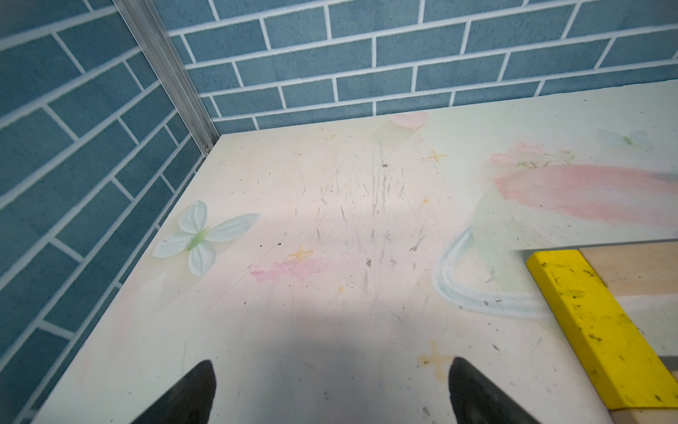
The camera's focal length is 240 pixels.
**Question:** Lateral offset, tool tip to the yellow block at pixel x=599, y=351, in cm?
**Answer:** right: 15.5

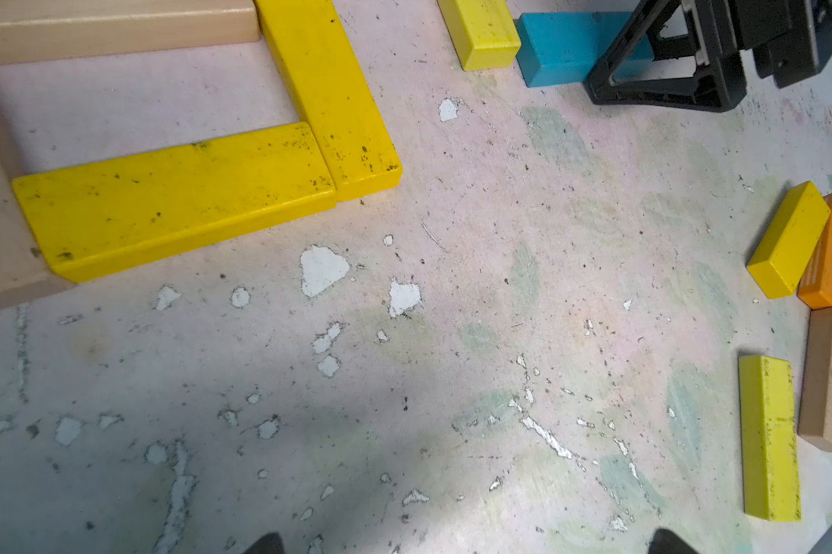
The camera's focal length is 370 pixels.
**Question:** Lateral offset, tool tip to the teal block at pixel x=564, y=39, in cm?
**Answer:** right: 5.3

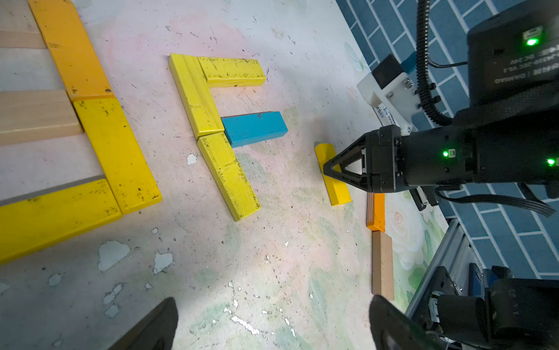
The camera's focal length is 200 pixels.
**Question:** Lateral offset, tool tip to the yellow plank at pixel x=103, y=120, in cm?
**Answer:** left: 13.6

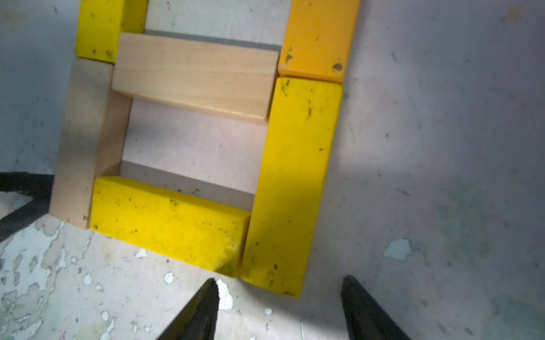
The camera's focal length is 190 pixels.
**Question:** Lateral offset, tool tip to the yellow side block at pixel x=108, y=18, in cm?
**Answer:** left: 9.1

